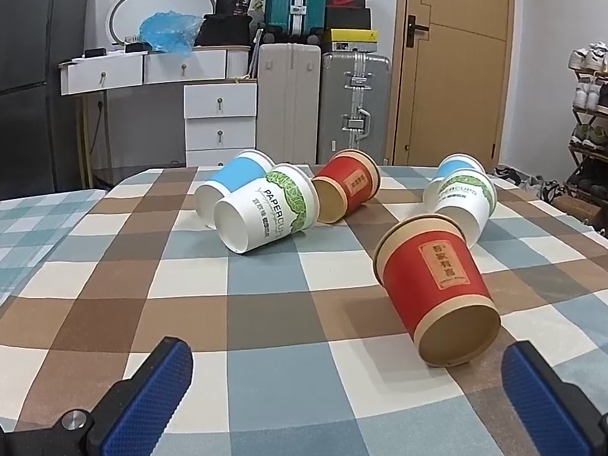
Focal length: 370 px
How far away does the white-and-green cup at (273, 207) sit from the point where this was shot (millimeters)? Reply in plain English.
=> The camera is separated from the white-and-green cup at (273, 207) by 335 mm.
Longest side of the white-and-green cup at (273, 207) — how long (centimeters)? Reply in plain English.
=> The longest visible dimension of the white-and-green cup at (273, 207) is 10 cm.
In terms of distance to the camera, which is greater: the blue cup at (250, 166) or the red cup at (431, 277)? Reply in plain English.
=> Between the blue cup at (250, 166) and the red cup at (431, 277), the object deeper in the scene is the blue cup.
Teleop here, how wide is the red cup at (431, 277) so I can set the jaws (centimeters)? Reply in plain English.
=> The span of the red cup at (431, 277) from edge to edge is 6 cm.
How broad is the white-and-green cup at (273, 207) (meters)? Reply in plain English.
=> The physical width of the white-and-green cup at (273, 207) comes out to 0.06 m.
